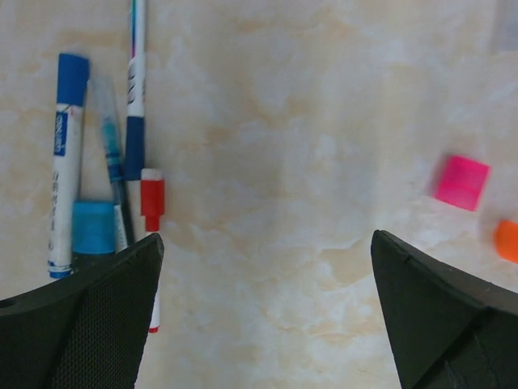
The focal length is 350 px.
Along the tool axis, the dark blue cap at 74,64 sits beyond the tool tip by five inches.
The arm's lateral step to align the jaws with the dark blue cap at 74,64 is five inches to the left.
